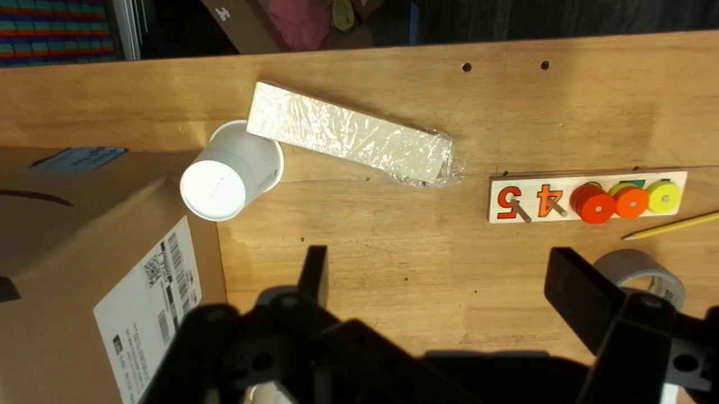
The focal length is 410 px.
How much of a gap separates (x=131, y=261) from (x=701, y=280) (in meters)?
0.649

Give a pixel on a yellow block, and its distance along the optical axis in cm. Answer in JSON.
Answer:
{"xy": [665, 198], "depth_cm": 47.4}

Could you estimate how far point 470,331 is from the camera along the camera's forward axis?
0.559 metres

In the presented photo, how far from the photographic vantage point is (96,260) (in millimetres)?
308

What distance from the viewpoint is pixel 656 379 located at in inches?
3.17

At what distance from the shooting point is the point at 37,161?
0.441 m

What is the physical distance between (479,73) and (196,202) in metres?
0.319

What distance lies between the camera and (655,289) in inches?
20.24

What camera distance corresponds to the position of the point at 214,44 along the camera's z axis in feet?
3.840

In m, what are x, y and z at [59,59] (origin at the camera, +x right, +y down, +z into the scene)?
(-0.647, -0.311, 0.883)

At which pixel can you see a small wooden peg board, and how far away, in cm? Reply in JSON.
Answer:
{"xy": [531, 212], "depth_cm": 49.0}

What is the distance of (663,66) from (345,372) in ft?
1.625

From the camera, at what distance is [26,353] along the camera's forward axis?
25.2cm

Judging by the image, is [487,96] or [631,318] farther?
[487,96]

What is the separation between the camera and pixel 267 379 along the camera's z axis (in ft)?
0.378

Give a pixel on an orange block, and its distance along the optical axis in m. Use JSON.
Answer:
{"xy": [631, 202], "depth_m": 0.463}

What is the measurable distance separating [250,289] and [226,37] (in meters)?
0.887

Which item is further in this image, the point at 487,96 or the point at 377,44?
the point at 377,44

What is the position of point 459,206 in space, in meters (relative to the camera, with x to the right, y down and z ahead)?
(0.117, 0.002, 0.491)

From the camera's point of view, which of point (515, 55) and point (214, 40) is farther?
point (214, 40)
